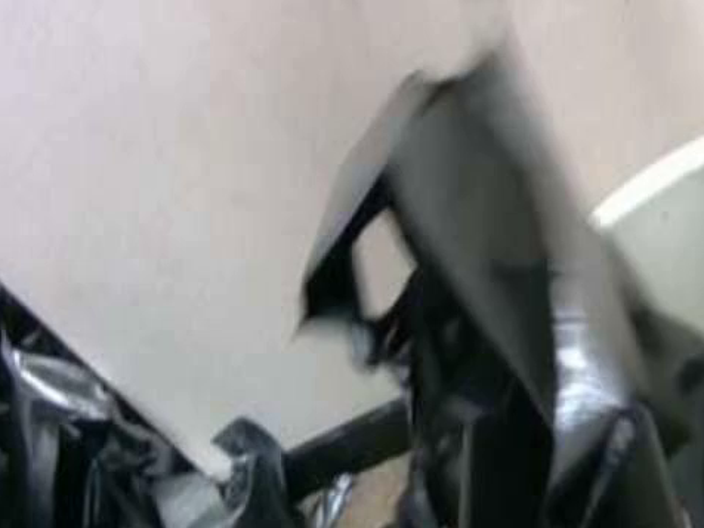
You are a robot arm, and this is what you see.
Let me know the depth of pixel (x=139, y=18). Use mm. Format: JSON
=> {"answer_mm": 542}
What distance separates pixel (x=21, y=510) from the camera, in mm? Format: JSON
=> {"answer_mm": 751}
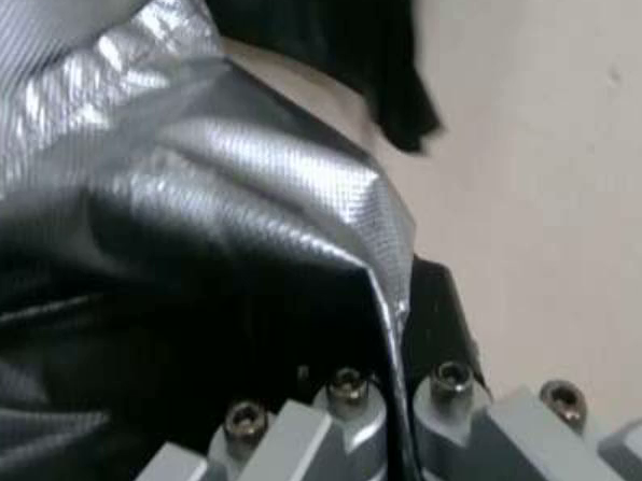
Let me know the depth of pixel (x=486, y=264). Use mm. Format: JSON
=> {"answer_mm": 392}
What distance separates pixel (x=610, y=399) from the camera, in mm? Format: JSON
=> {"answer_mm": 376}
